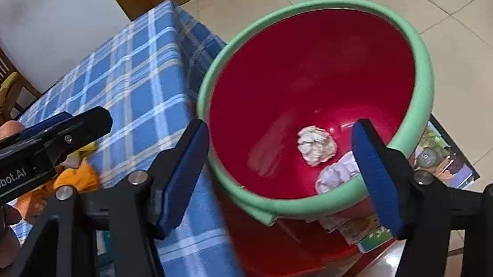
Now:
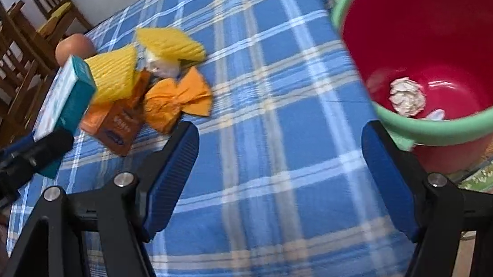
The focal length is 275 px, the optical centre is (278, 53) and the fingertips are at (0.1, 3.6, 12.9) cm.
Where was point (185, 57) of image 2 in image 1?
[80, 148]
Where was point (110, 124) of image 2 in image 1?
[33, 210]
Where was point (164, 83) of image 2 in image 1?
[66, 174]
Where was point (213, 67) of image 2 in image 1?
[101, 156]
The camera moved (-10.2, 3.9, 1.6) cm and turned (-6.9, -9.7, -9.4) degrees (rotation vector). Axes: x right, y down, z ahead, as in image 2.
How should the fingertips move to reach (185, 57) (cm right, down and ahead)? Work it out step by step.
Same point in image 1: (80, 148)
Lens distortion: too large to triangulate
Estimated depth ≈ 26.3 cm
Right of the camera ≈ -9.3 cm
Down from the camera ≈ 0.4 cm
Offset = (right, down, depth) - fingertips = (-9.3, 0.4, 26.3) - (0.1, 3.6, 12.9) = (-9.4, -3.2, 13.4) cm
Between the fingers? no
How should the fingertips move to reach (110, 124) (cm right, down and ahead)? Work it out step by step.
Same point in image 1: (33, 210)
Lens distortion: too large to triangulate
Estimated depth ≈ 21.6 cm
Right of the camera ≈ -15.8 cm
Down from the camera ≈ 6.6 cm
Offset = (right, down, depth) - fingertips = (-15.8, 6.6, 21.6) - (0.1, 3.6, 12.9) = (-15.9, 3.0, 8.7) cm
Between the fingers? no
